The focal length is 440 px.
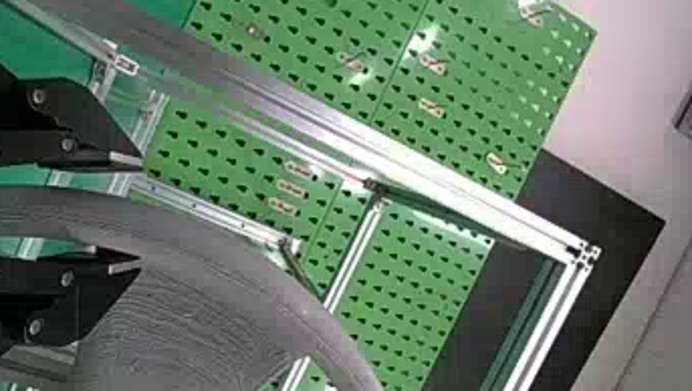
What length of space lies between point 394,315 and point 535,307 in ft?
3.092

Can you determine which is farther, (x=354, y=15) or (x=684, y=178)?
(x=684, y=178)

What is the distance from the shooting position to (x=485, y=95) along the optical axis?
1226mm

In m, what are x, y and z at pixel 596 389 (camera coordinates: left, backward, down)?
(-0.906, -1.617, 0.709)

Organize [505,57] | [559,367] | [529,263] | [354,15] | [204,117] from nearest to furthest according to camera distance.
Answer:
[204,117], [354,15], [505,57], [529,263], [559,367]

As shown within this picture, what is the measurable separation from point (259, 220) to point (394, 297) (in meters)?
0.442

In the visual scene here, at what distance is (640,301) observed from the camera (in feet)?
5.325

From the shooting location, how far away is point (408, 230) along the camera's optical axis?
1212mm

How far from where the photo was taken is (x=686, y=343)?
1557mm

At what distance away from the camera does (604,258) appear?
151.3cm

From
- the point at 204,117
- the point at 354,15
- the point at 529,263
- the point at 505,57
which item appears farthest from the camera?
the point at 529,263

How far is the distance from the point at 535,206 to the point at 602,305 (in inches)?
18.50

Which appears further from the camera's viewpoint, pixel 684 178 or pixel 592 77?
pixel 684 178

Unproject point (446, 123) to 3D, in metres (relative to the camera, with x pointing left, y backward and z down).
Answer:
(-0.269, -1.203, -0.193)

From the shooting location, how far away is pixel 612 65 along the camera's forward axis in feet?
4.841

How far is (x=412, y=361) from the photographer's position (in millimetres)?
1274

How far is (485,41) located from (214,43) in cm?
70.9

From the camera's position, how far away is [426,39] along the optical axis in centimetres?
115.6

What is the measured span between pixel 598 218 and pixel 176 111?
1343 mm

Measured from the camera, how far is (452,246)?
1.260m

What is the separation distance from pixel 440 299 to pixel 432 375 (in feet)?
0.869

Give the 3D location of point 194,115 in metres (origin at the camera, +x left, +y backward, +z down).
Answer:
(0.356, -1.004, -0.187)

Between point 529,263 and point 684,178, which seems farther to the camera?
point 684,178
